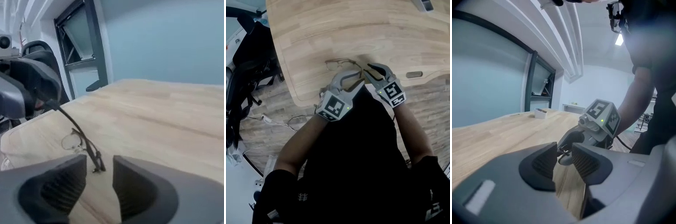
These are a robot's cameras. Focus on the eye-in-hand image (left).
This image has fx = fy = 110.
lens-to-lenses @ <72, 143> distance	24.7 cm.
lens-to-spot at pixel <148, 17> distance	76.9 cm.
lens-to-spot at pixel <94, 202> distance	13.4 cm.
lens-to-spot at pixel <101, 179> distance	16.8 cm.
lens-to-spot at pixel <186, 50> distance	74.3 cm.
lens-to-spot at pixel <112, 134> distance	26.5 cm.
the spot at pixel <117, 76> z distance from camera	130.6 cm.
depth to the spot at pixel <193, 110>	30.5 cm.
